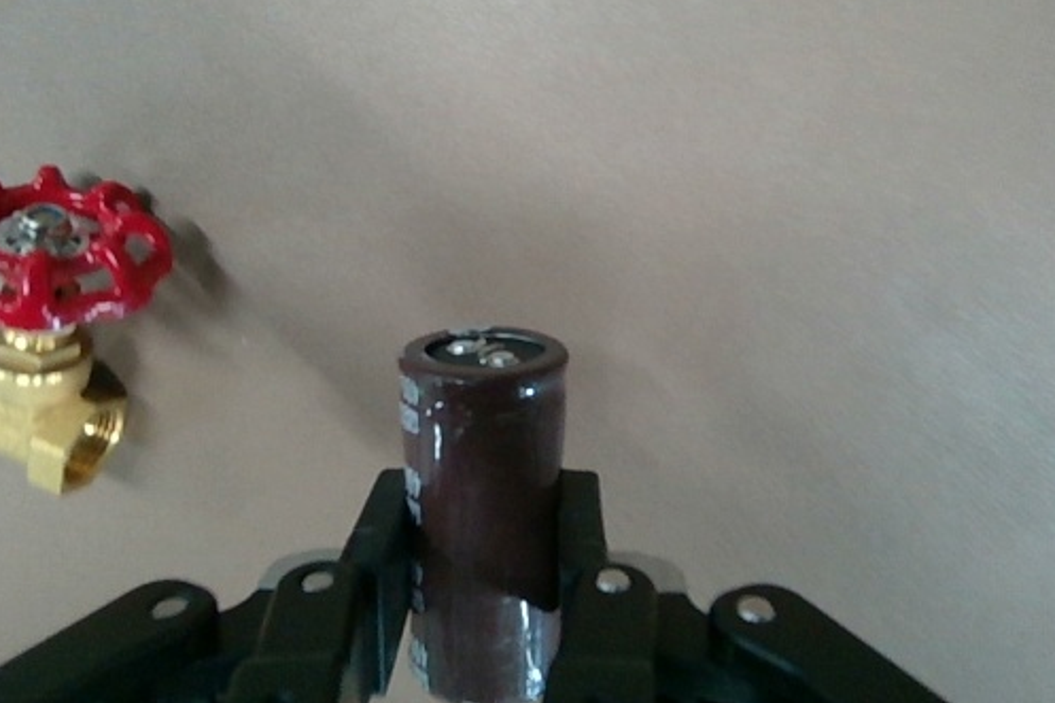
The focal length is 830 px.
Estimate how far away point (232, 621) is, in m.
0.116
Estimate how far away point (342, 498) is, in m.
0.210
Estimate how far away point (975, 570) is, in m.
0.194
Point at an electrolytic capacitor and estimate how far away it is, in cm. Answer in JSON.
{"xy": [482, 534], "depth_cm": 13.7}
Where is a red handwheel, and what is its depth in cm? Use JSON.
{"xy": [32, 323], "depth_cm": 16.1}
